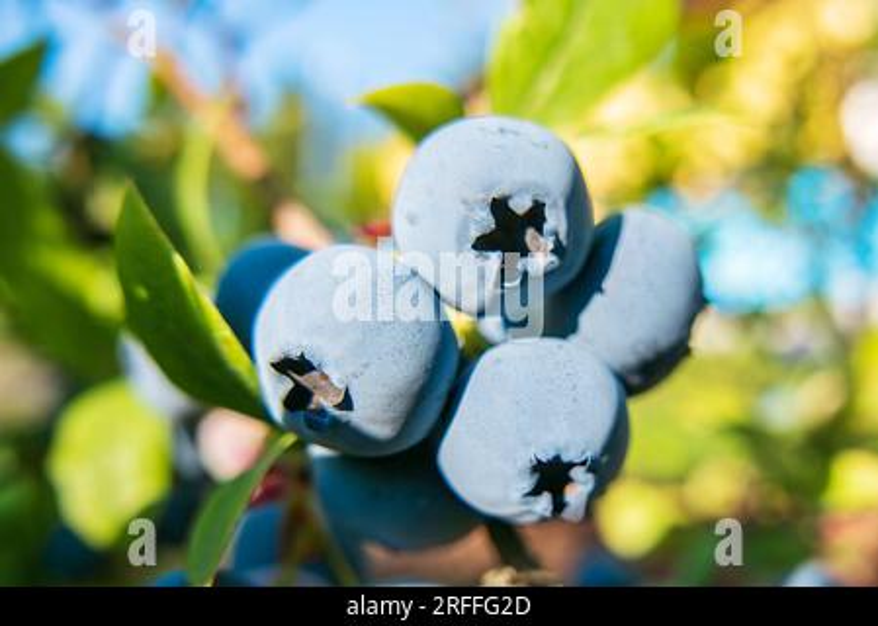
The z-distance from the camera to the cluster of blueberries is 0.113 metres.
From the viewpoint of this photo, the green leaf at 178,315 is 0.119 metres away.
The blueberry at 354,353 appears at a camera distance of 0.111 metres.
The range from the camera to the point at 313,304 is 0.112 metres.
